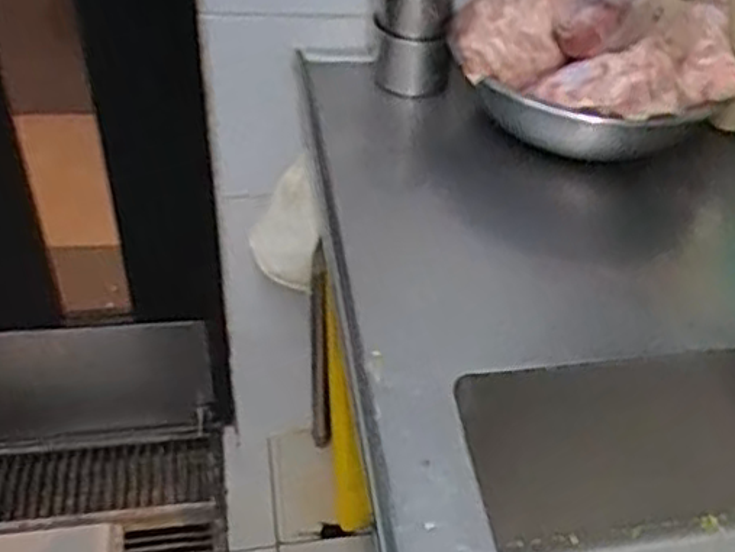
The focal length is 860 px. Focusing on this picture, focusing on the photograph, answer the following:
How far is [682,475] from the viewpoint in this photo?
1.040 metres

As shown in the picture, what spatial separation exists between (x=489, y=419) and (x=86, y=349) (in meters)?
0.975

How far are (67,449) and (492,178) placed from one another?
3.677 ft

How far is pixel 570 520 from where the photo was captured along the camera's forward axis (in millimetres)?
1058

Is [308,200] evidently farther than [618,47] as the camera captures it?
Yes

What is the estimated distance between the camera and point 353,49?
4.192 ft

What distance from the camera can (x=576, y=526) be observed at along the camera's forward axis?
1058 mm

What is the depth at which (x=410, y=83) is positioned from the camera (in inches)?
47.88

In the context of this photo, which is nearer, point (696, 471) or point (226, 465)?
point (696, 471)

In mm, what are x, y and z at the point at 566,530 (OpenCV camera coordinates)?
(250, 322, 1059)

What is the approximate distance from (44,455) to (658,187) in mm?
1313

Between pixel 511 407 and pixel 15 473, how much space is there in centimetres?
119.8

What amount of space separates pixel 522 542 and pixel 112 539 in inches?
35.45

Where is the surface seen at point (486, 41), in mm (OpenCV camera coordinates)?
(145, -284, 1057)

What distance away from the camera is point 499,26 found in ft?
3.478

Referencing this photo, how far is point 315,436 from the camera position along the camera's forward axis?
184.7 centimetres

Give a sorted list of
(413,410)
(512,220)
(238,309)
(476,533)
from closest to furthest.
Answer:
(476,533) → (413,410) → (512,220) → (238,309)

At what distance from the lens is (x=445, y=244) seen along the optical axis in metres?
1.097

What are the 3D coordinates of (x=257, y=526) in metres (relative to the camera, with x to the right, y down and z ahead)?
(-0.248, 0.567, 1.949)

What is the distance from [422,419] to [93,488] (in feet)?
3.893

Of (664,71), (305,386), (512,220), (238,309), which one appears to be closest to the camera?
(664,71)

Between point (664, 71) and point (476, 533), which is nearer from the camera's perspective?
point (476, 533)

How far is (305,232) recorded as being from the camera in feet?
4.025
